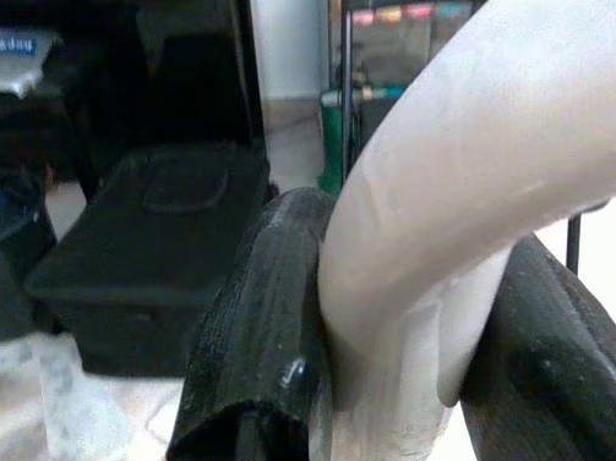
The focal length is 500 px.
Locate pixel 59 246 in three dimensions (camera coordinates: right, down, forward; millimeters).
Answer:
(-427, 27, 855)

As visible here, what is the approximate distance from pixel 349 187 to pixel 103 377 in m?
0.97

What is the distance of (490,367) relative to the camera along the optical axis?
0.06 metres

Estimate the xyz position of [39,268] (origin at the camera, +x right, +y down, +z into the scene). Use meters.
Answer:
(-0.439, 0.062, 0.816)

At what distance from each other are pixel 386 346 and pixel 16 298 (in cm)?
103.2

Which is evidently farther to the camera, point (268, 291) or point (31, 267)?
point (31, 267)

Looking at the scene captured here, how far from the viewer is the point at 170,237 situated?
85.8 centimetres

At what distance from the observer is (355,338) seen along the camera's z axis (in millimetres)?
61

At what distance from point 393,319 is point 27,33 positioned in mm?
1113

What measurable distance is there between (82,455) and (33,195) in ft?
1.56

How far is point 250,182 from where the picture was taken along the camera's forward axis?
96.4cm

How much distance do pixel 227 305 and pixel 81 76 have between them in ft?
3.34

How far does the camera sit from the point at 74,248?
0.85 m

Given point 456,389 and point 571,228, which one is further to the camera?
point 571,228

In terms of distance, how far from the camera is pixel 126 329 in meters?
0.82

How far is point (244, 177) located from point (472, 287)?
3.088 ft

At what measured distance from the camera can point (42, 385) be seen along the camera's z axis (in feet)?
2.99

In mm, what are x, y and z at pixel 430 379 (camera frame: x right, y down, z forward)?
(16, 19, 65)

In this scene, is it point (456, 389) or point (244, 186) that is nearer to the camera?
point (456, 389)

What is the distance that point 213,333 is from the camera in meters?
0.06

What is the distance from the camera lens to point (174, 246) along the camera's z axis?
0.84 metres
